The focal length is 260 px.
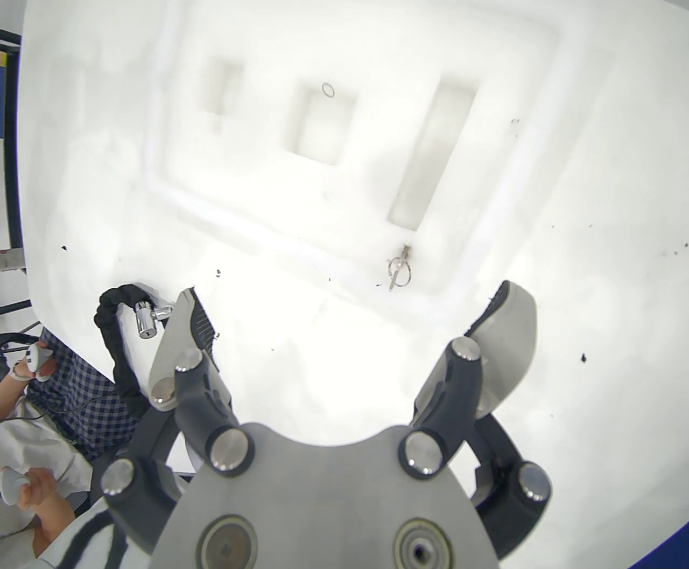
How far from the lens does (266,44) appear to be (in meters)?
0.188

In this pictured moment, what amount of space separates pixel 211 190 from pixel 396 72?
0.568 feet

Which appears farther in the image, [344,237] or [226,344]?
[226,344]

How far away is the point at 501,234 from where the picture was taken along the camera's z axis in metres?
0.188

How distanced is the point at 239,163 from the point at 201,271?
0.481 feet

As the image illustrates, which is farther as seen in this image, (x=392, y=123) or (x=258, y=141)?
(x=258, y=141)

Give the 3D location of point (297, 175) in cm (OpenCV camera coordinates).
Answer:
(-3.0, -7.5, 20.3)

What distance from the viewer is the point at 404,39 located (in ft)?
0.519

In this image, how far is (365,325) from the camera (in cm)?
24.5

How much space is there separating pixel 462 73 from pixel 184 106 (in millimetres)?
224

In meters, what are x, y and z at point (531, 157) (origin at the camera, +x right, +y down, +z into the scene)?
(0.119, -0.068, 0.147)

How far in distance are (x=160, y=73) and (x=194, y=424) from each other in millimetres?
290

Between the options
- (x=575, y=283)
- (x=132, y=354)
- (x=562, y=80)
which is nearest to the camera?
(x=562, y=80)

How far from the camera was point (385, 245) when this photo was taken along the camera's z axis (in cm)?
19.0

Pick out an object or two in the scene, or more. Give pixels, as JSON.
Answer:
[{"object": "wire ring", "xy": [399, 268]}]

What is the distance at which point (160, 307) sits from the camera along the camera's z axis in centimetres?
33.4

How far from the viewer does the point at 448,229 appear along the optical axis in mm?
172

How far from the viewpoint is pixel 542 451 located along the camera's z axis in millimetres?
212
